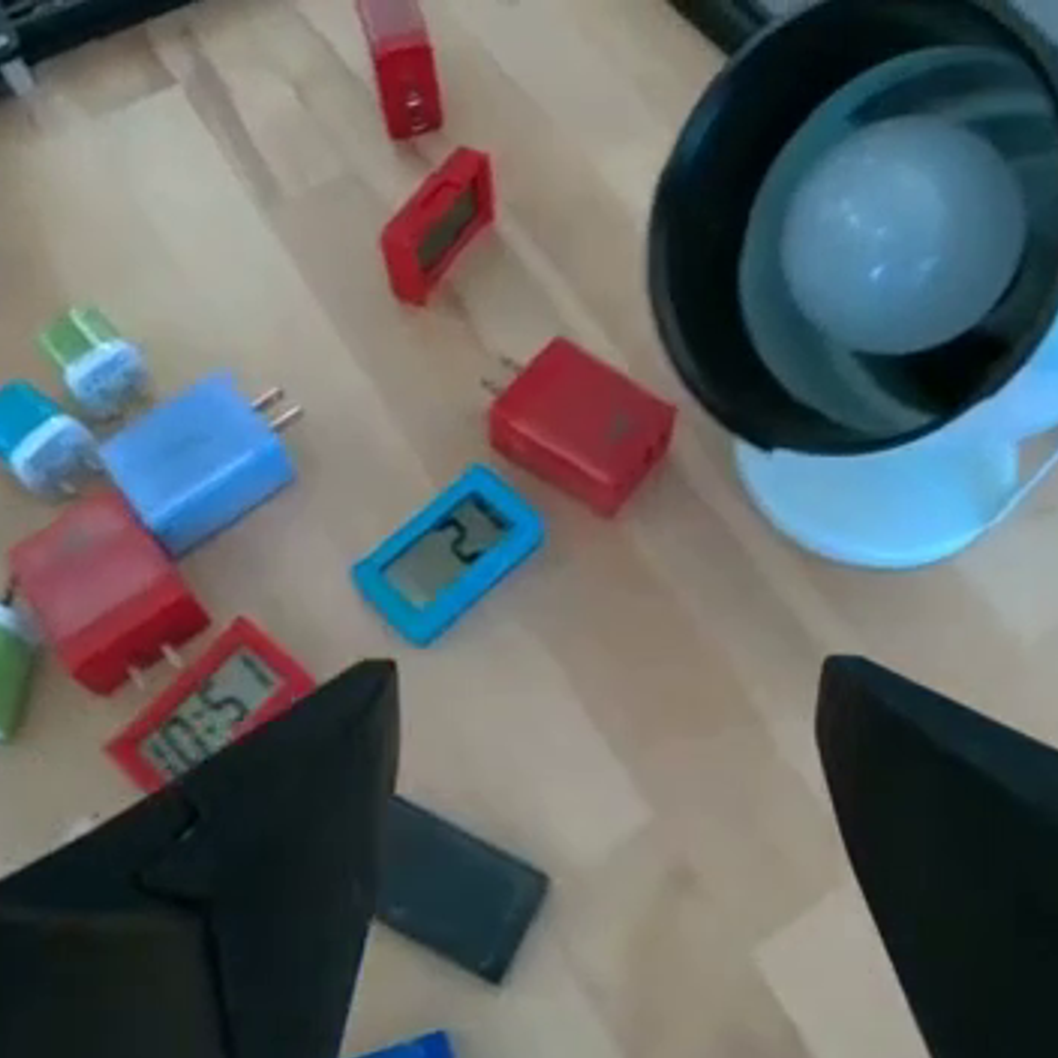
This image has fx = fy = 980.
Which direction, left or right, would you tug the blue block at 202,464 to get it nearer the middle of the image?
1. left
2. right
2
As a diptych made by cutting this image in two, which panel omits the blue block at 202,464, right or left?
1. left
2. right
2
